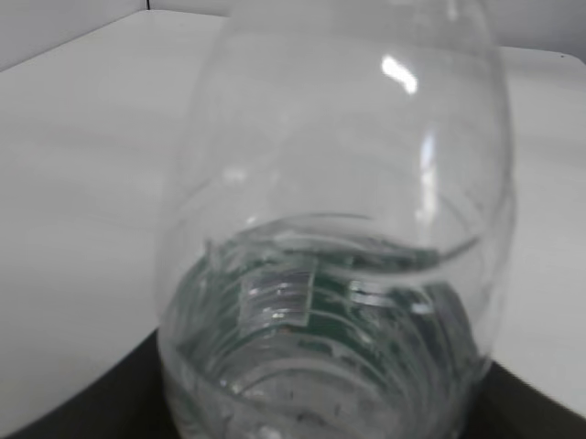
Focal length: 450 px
Which one is more in the foreground, the spot at x=521, y=26 or the spot at x=287, y=112? Answer in a sentence. The spot at x=287, y=112 sits closer.
Which one is more in the foreground, the spot at x=562, y=89 or the spot at x=92, y=345? Answer in a sentence. The spot at x=92, y=345 sits closer.
What's the camera's distance to the spot at x=109, y=48, in m? Answer in a sentence. That's 0.510 m.
